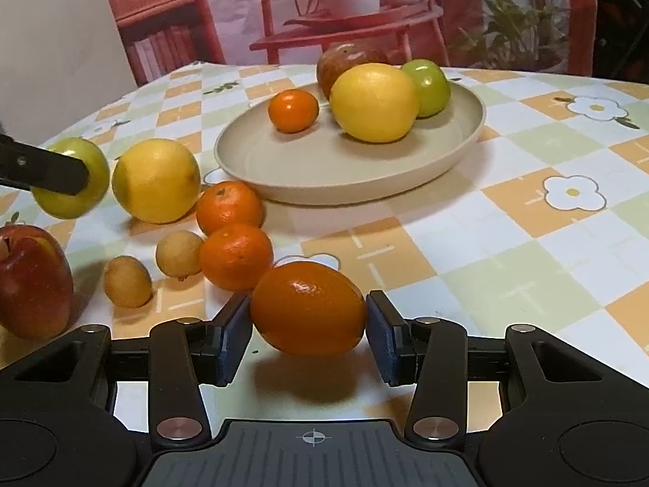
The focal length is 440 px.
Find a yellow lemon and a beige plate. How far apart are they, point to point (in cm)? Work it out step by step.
Yellow lemon: at (375, 100), depth ≈ 28.0 cm
Beige plate: at (320, 166), depth ≈ 30.5 cm
Gap across the image ≈ 5.5 cm
Depth gap = 30.5 - 28.0 = 2.5 cm
Total distance = sqrt(gap across the image^2 + depth gap^2) = sqrt(5.5^2 + 2.5^2) = 6.0 cm
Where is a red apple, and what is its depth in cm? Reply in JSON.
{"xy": [18, 271], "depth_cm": 18.3}
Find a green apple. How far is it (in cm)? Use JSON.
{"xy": [433, 89], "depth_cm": 30.7}
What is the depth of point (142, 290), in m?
0.22
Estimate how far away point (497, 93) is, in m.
0.37
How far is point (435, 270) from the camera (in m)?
0.20
